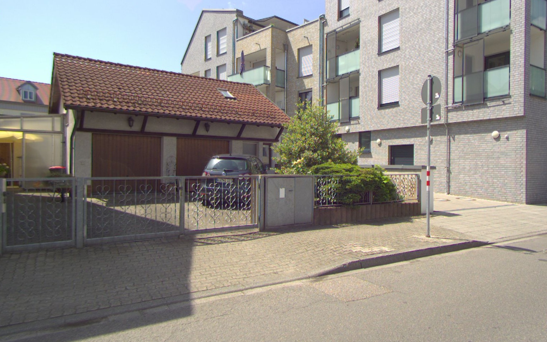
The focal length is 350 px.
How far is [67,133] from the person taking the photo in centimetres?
1259

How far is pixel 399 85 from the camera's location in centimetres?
1813

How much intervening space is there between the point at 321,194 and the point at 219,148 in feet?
24.4

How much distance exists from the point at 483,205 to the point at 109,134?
13286 millimetres

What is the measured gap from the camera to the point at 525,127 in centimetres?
1378

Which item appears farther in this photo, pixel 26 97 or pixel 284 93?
pixel 26 97

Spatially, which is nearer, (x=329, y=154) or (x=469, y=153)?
(x=329, y=154)

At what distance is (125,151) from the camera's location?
13.2 metres

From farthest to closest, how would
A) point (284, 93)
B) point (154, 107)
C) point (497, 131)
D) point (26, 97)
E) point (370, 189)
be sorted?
point (26, 97) > point (284, 93) > point (497, 131) > point (154, 107) > point (370, 189)

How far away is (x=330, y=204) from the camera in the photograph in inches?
344

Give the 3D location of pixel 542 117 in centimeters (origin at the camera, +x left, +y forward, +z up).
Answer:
(-1118, 1469, 212)

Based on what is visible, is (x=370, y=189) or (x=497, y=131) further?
(x=497, y=131)

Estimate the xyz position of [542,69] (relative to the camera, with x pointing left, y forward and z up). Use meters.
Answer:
(-11.08, 14.56, 4.03)

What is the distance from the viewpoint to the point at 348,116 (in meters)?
21.2

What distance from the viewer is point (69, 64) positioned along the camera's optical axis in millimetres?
13285

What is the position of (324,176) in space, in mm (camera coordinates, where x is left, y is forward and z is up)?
(-1329, 9216, -132)

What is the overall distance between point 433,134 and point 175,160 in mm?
11931

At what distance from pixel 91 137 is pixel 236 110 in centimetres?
553

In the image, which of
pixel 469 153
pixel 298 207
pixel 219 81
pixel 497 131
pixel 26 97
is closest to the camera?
pixel 298 207

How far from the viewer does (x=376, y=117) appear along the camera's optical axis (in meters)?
19.4

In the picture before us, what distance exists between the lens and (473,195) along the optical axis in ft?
50.1

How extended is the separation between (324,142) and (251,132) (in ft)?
16.7

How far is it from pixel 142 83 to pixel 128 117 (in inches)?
76.9
